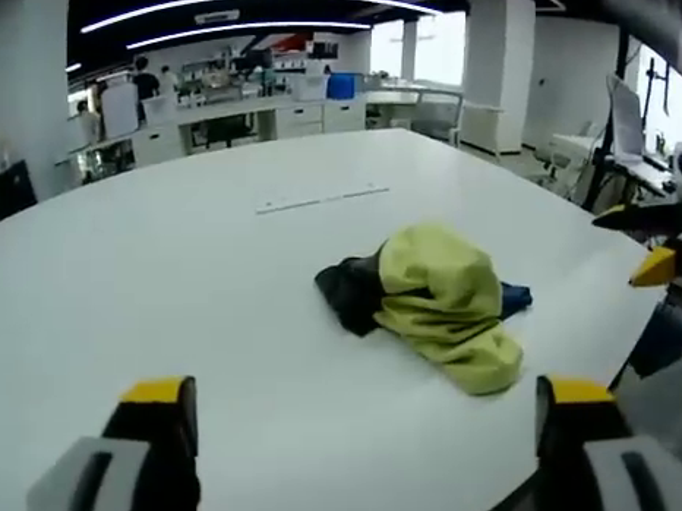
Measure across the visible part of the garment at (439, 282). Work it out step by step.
True size: about 12.5 cm
Edge pixels: (408, 343), (462, 239)
Size in pixels = sqrt((462 - 408)^2 + (343 - 239)^2) = 117 px
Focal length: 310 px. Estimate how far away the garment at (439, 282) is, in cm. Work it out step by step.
Distance = focal length * true size / size in pixels = 310 * 12.5 / 117 = 33.1 cm
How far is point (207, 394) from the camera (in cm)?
25.1
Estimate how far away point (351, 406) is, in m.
0.257
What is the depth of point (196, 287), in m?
0.383
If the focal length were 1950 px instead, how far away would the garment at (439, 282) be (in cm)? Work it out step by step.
Distance = focal length * true size / size in pixels = 1950 * 12.5 / 117 = 208.3 cm
